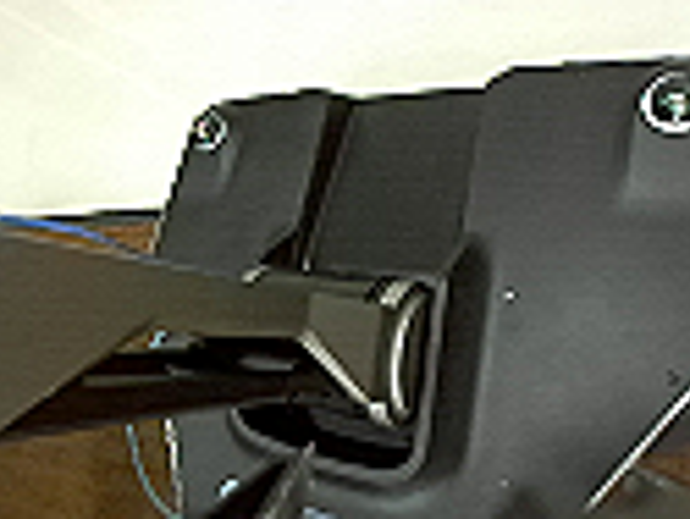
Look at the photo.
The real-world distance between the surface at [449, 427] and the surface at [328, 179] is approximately 31.9 centimetres.
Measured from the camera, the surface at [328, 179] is 59.3 centimetres away.
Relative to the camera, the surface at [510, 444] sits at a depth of 38.5 centimetres.
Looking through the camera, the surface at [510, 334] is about 41.0 centimetres away.
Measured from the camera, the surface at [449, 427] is 40.4 centimetres away.
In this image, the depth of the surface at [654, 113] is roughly 39.9 centimetres.
